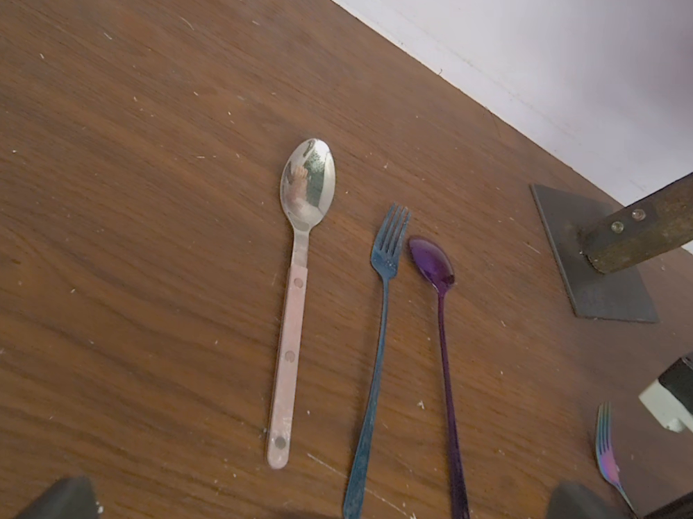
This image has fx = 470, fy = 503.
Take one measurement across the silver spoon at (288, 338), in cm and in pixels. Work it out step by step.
True span ≈ 21.3 cm
Edges: (272, 467), (313, 139)
Span in the image = √((313 - 272)² + (467 - 139)²) = 331 px
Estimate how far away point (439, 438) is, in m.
0.334
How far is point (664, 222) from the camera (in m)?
0.461
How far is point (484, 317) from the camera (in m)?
0.414
